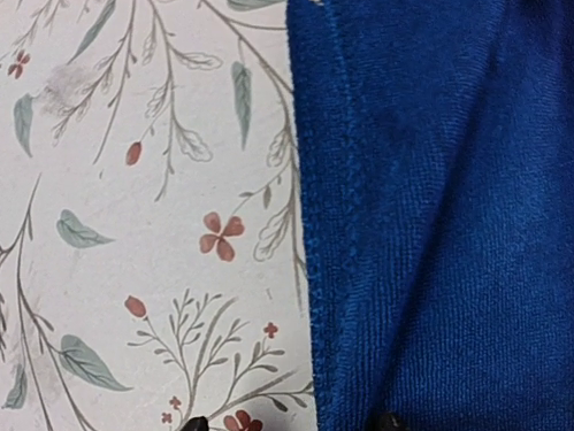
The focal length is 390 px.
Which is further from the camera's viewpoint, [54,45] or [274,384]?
[54,45]

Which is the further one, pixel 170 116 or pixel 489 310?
pixel 170 116

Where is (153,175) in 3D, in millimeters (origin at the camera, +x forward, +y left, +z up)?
(119, 42, 13)

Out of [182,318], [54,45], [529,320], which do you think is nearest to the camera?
[529,320]

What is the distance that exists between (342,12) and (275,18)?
2.3cm

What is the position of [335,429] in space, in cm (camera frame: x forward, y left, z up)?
(8.7, -1.2, -5.3)

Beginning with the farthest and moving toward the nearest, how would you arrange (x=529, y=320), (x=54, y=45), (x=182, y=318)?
(x=54, y=45) > (x=182, y=318) > (x=529, y=320)

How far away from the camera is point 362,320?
9.2 centimetres

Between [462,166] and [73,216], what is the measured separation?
0.409 ft

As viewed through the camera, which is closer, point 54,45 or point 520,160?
point 520,160

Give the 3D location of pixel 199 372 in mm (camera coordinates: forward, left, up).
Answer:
(107, 26, -46)

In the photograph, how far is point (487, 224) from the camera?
0.299ft

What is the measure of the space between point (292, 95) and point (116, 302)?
0.085 meters

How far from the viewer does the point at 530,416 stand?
8.1cm

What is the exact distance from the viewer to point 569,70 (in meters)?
0.094

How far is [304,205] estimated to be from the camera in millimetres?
105

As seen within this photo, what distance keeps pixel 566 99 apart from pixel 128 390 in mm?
163

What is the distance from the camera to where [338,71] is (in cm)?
10.9

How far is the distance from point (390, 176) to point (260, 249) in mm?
41

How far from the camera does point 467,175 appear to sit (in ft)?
0.309

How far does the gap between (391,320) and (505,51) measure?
3.36 inches

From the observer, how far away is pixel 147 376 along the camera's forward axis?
0.110 meters

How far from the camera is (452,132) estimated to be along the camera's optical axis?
0.095m
